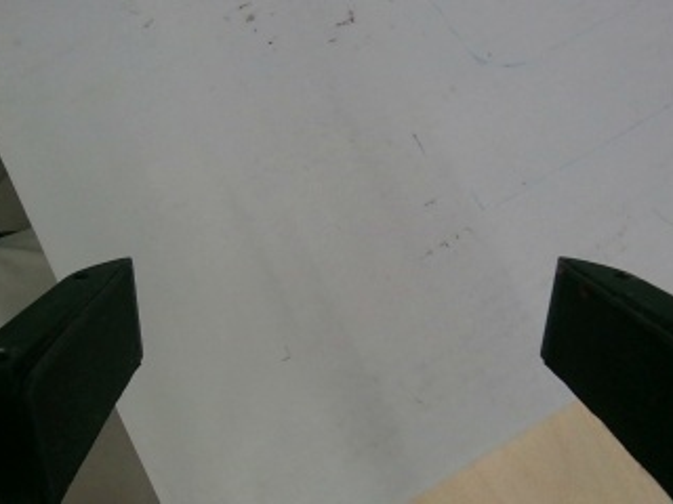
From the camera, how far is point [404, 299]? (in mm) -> Point [404, 299] appears at a camera distance of 281 mm.
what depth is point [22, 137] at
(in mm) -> The estimated depth of point [22, 137] from the camera is 272 mm.
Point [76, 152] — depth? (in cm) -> Point [76, 152] sits 27.4 cm from the camera.
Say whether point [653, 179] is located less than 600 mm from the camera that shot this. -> yes
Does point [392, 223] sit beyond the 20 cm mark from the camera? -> yes
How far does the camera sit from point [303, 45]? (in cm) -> The camera sees point [303, 45] at a depth of 30.2 cm.
